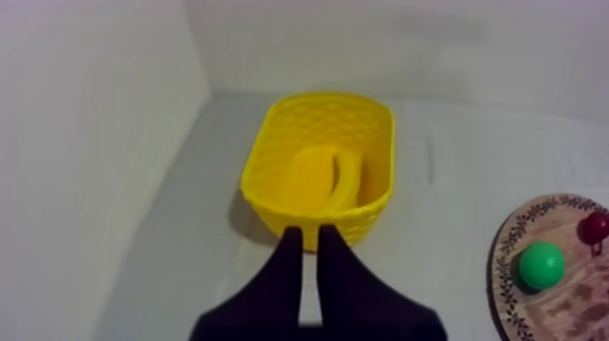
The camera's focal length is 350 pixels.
From the camera's point of view, how much farther is the point at <91, 16> than the point at <27, 176>? 6.7 cm.
For the point at <432, 179> and the point at <320, 57>, which is farther from the camera? The point at <320, 57>.
How far back from the lens is the point at <325, 180>? 57.9 cm.
